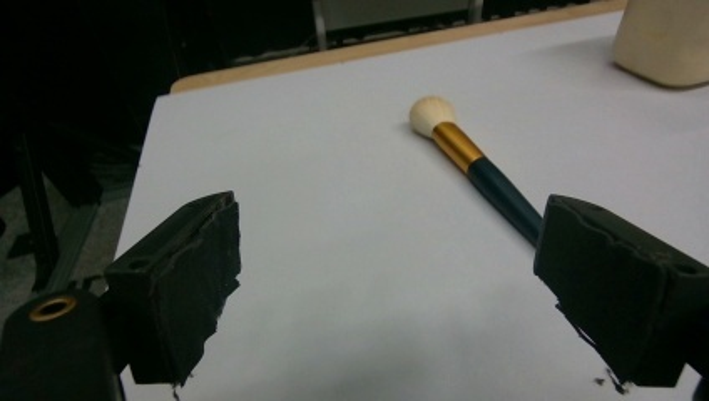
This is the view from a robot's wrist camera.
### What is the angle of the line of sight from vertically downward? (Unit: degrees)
47

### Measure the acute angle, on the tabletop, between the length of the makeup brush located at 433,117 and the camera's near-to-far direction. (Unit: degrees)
21

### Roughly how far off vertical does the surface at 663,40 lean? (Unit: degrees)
3

